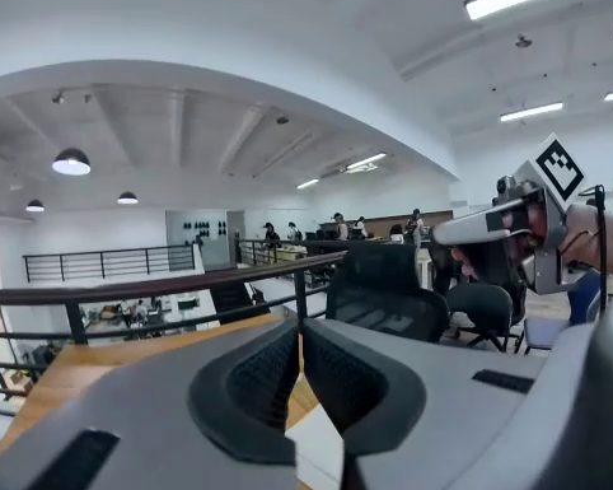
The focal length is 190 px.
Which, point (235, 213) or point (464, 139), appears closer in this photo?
point (464, 139)

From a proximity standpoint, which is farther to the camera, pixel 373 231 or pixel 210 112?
pixel 373 231

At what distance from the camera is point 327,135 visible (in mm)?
3695

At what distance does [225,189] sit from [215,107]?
9.531 ft

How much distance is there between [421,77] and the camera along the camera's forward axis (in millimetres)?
2016

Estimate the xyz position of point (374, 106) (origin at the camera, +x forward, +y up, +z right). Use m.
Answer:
(1.583, 1.383, 0.700)

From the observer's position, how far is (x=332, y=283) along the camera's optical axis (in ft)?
2.830

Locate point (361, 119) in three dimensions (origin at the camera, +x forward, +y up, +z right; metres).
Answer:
(1.448, 1.104, 0.499)

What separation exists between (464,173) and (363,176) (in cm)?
253.8

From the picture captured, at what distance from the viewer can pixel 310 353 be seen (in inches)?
3.92

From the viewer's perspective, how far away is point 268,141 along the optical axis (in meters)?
3.943

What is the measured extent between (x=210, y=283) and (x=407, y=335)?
866 mm

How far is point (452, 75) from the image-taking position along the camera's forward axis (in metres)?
1.856

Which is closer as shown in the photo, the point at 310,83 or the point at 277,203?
the point at 310,83

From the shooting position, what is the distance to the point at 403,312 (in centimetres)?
56.9

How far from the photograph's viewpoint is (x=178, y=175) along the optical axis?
179.95 inches

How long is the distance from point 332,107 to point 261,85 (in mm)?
579

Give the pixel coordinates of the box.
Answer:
(318, 461)
